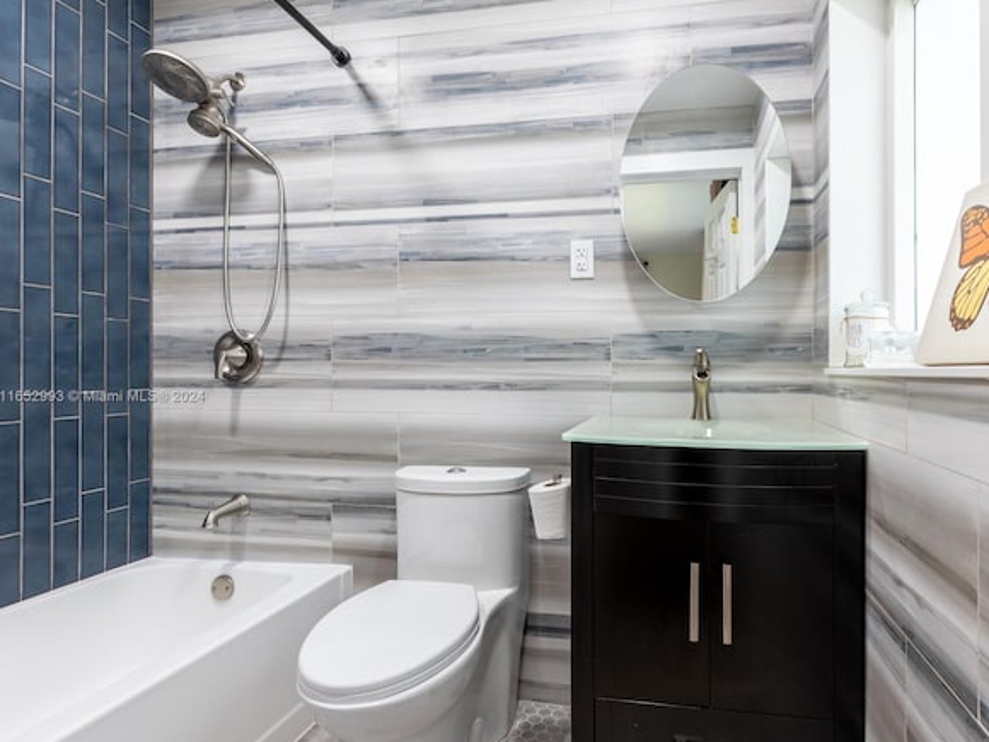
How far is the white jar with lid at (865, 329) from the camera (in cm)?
122.8
